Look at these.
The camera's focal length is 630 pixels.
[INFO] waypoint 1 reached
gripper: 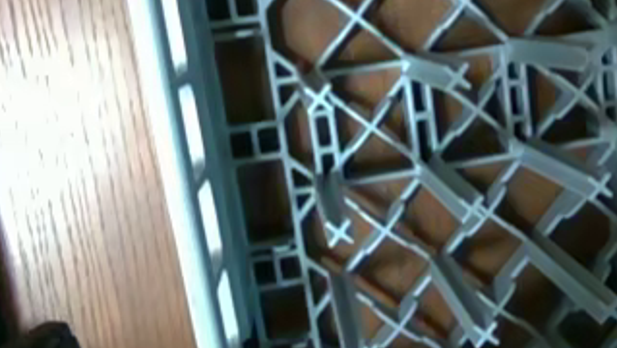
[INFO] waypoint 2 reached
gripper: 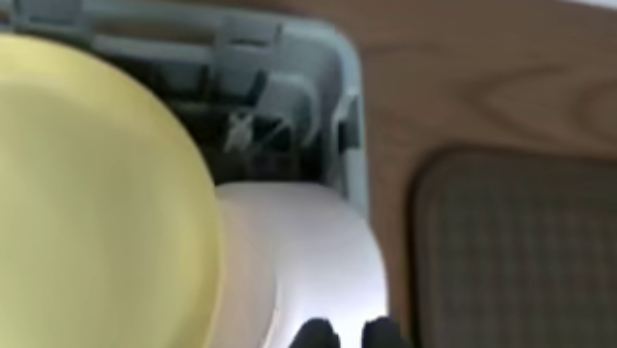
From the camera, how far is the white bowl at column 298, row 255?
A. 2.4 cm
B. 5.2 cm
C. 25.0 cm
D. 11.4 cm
C.

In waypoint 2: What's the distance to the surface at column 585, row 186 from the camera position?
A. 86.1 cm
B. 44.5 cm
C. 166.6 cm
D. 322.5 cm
B.

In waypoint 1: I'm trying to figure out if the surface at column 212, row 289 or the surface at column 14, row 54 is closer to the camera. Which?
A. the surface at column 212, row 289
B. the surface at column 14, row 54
A.

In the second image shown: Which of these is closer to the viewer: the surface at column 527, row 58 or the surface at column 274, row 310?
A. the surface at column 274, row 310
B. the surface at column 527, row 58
A.

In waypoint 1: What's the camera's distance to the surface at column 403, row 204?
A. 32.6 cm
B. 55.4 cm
A.

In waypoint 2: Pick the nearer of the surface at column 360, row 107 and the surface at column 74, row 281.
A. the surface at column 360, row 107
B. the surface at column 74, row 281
B.

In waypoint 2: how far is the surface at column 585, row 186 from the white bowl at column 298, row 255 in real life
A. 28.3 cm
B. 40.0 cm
A.

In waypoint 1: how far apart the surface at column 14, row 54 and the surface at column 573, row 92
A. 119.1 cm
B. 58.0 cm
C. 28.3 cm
C.

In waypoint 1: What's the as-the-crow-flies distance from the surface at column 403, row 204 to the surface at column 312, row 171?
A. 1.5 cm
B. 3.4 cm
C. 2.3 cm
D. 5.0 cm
D.

